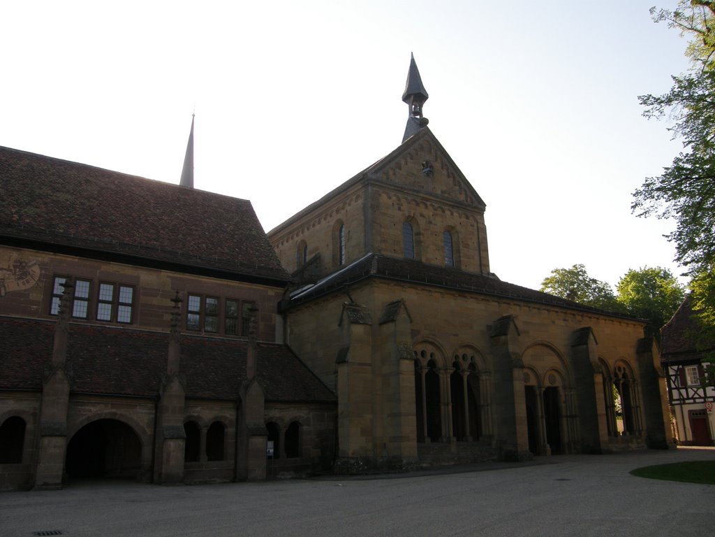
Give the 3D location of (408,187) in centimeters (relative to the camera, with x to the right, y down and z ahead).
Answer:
(297, -471, 3522)

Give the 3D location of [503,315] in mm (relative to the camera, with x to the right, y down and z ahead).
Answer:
(7301, 2364, 30500)

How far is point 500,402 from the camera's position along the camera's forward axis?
2867 cm

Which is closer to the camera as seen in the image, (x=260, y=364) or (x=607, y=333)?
(x=260, y=364)

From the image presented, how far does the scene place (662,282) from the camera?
62375mm

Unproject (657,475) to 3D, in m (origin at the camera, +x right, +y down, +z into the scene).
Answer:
(9.72, 6.68, 19.70)

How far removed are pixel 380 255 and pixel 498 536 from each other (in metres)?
23.2

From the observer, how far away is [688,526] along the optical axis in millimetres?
10938

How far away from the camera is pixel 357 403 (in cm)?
2483

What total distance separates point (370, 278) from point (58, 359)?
40.8ft

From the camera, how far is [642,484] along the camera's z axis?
17.2 metres

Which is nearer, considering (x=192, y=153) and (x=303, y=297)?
(x=303, y=297)

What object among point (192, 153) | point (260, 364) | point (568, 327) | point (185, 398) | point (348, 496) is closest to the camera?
point (348, 496)

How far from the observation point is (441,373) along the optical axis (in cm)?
2756

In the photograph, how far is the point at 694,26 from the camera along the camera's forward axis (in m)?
24.7

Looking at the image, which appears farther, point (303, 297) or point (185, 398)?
point (303, 297)

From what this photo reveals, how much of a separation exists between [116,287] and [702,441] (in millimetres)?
40867

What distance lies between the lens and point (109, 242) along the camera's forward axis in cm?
2673

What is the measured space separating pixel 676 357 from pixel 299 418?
32.1 m

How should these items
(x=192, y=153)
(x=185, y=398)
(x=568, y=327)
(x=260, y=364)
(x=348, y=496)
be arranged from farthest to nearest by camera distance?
1. (x=192, y=153)
2. (x=568, y=327)
3. (x=260, y=364)
4. (x=185, y=398)
5. (x=348, y=496)

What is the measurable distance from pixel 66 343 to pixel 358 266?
14737 mm

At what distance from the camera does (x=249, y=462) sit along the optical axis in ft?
76.0

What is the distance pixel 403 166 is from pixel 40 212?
19104 millimetres
